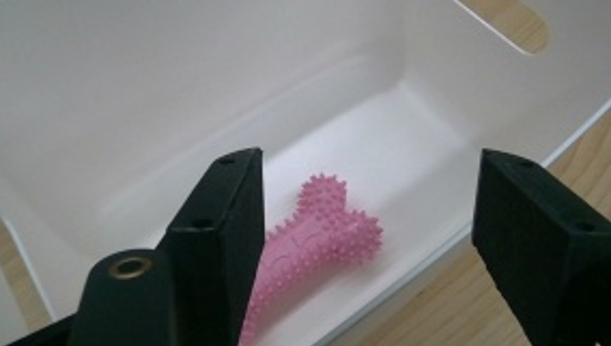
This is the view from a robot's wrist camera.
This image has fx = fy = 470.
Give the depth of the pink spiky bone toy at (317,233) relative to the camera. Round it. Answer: Depth: 0.25 m.
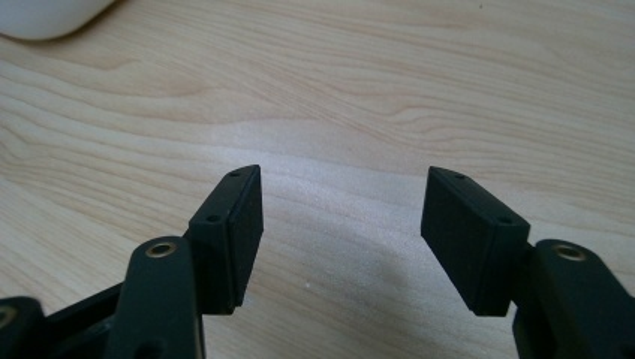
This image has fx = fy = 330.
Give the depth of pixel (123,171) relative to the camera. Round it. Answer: Depth: 0.15 m.
